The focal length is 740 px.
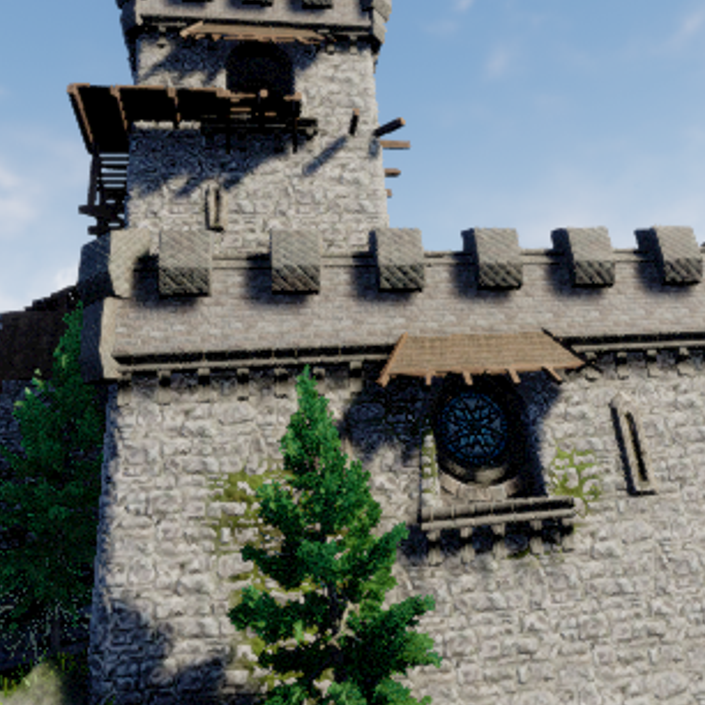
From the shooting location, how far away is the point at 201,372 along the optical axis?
20070 mm

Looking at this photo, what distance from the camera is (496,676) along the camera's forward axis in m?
19.3

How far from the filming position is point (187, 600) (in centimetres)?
1893

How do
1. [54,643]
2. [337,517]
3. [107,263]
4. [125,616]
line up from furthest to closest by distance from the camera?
[54,643]
[107,263]
[125,616]
[337,517]

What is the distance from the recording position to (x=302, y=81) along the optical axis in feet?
97.0

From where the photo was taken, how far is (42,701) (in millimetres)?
18349

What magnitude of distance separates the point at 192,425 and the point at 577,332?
1113 centimetres

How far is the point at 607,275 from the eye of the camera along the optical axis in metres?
22.0

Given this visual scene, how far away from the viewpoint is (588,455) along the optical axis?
21133 mm

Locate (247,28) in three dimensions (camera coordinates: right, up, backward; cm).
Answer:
(-444, 1372, -2947)

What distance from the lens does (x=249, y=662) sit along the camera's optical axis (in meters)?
18.7

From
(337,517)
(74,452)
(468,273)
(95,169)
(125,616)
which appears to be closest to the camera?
(337,517)

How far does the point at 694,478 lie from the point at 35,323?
26.8m

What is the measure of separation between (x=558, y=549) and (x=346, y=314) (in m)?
8.34

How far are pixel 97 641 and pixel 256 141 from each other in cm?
1796

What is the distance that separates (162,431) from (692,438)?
14815mm

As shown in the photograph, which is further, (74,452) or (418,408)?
(74,452)

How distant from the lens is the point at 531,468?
21131mm

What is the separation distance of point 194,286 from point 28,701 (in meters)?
9.86

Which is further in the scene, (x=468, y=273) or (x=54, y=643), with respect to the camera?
(x=54, y=643)

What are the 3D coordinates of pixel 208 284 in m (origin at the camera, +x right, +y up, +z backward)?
(-3.87, 1.99, -20.27)

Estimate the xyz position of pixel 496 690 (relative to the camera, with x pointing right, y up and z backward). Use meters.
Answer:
(3.52, -7.80, -19.24)

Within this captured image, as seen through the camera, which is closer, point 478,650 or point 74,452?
point 478,650
